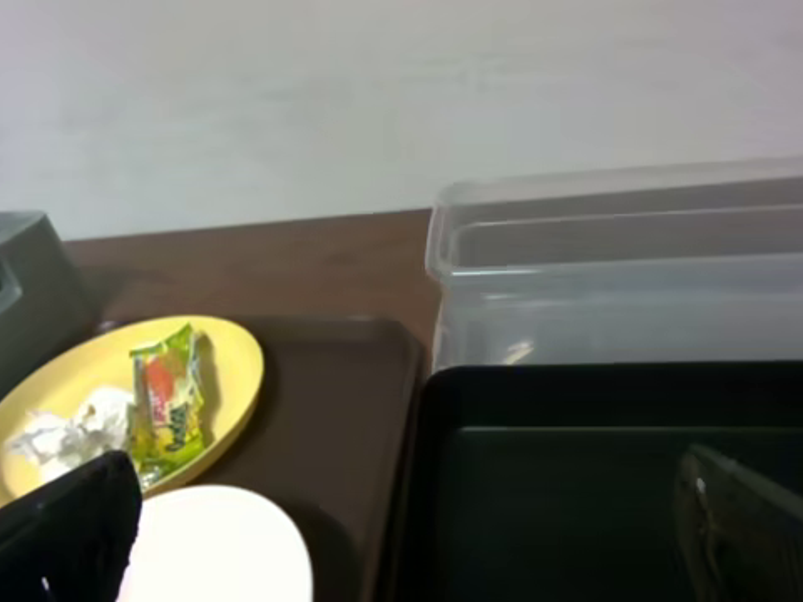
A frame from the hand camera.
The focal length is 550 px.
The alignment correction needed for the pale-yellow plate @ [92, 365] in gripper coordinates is 23.2 centimeters left and 14.6 centimeters down.
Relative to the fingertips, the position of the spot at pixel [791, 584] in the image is lower.
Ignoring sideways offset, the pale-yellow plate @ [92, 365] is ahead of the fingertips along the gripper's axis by 28.0 centimeters.
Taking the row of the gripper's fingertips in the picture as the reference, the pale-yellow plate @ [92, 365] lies above it.
